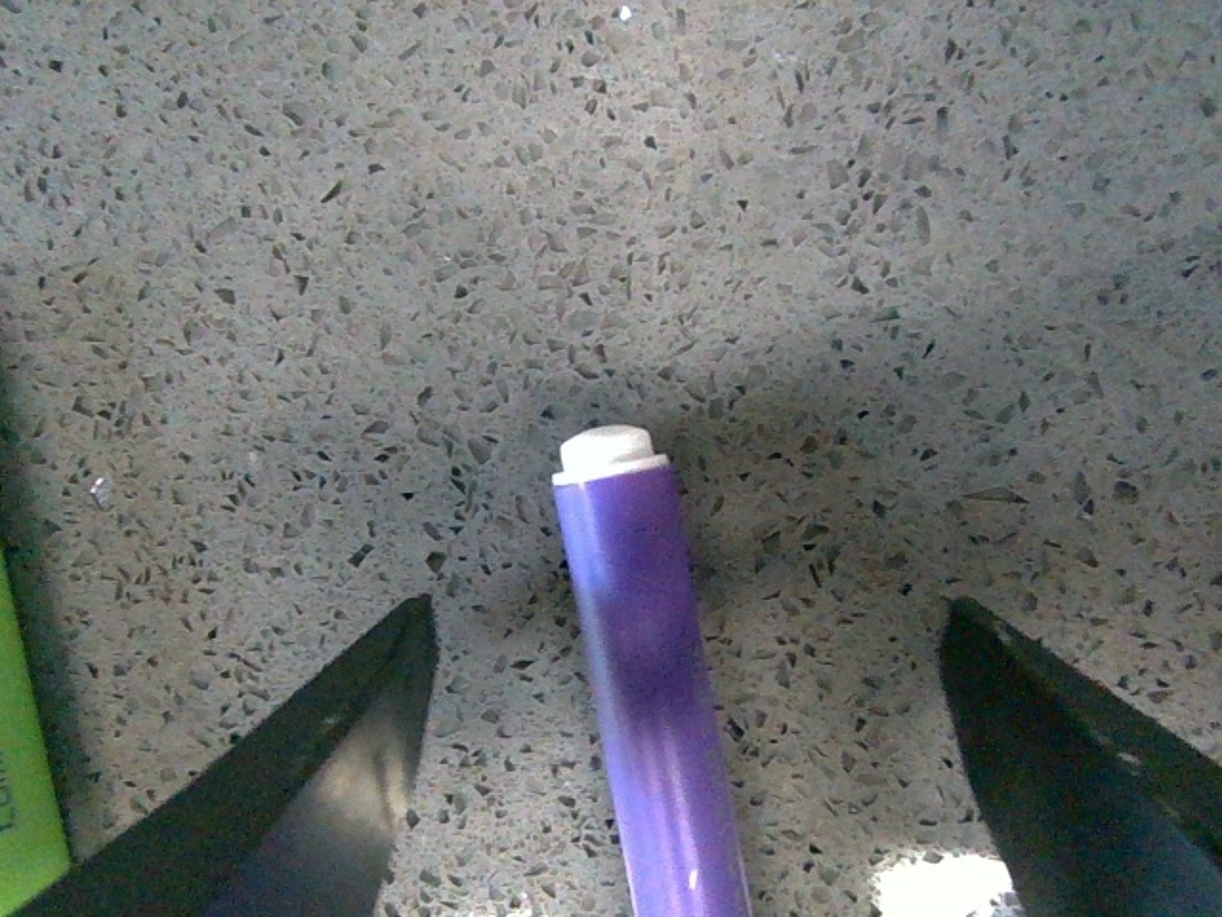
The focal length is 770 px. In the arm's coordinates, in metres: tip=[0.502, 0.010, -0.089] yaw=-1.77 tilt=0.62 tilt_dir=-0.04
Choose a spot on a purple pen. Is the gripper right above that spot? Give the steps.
Purple pen: pixel (642, 671)
Going straight down, the gripper lands at: (677, 630)
Gap right in the image ≈ -0.004 m
Gap up in the image ≈ -0.005 m
Image right, in the arm's axes = (cos(yaw), sin(yaw)) = (cos(-1.77), sin(-1.77)) = (-0.198, -0.980)
Image up, in the arm's axes = (-sin(yaw), cos(yaw)) = (0.980, -0.198)
Move = gap right · image right + gap up · image up = -0.004 · (-0.198, -0.980) + (-0.005) · (0.980, -0.198) = (-0.004, 0.005) m
New position = tip + move = (0.502, 0.010) + (-0.004, 0.005) = (0.498, 0.015) m
Length of the move = √((-0.004)² + 0.005²) = 0.006 m
Lined up (within 0.02 m)? 0.006 < 0.02, so yes
